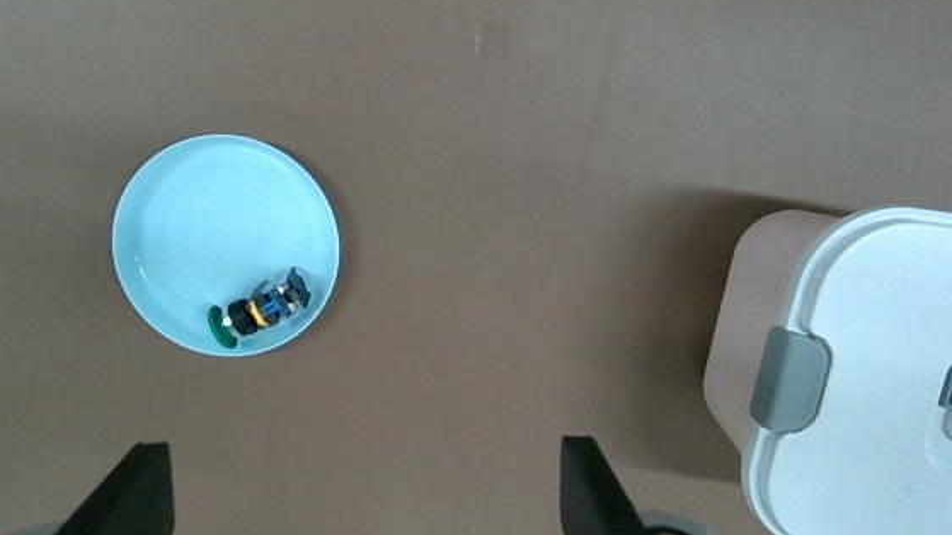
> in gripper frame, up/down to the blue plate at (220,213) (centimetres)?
Up: 1.9 centimetres
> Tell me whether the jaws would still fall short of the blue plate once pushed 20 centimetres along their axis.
Yes
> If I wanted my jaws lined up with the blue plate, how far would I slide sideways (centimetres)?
Left: 15.0 centimetres
